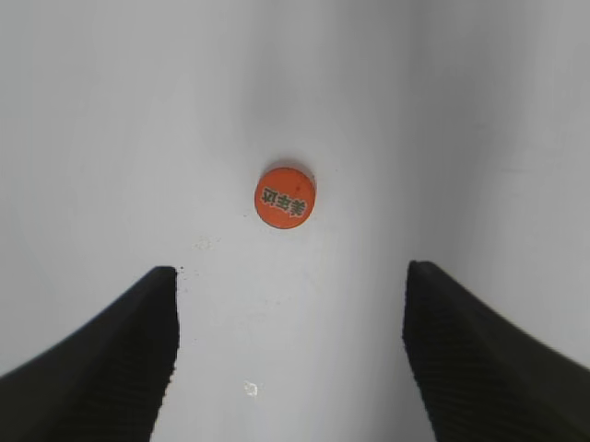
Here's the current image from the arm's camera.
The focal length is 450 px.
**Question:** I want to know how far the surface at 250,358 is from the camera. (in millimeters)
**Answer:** 245 mm or so.

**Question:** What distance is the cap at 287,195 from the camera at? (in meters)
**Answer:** It's 0.208 m away.

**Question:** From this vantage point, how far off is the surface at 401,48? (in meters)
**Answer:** 0.202 m or so.

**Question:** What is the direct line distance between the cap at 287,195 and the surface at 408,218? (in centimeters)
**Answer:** 6.1 cm or so.

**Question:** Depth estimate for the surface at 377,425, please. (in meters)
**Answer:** 0.250 m or so.

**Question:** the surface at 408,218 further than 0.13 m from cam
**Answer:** Yes

